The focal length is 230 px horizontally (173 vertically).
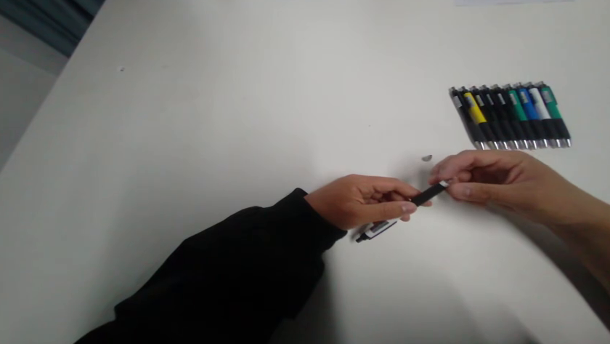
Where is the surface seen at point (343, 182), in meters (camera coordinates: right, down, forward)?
(0.041, 0.014, 0.248)

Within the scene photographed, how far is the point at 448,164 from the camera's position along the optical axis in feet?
0.718

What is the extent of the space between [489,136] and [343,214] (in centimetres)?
25.6

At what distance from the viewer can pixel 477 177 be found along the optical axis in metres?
0.244

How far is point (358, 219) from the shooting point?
0.227 m

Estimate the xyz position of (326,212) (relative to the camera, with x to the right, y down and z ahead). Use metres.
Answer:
(0.022, 0.052, 0.234)

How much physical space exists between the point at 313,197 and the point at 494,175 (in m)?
0.194

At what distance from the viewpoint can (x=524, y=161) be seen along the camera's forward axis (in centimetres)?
20.2

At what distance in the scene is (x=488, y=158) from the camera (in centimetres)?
21.1

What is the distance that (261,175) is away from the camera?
347mm

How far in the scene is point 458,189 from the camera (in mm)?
203

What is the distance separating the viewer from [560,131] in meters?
0.278

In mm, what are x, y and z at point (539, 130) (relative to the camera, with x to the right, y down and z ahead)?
(320, -74, 284)

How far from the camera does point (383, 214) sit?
0.732ft
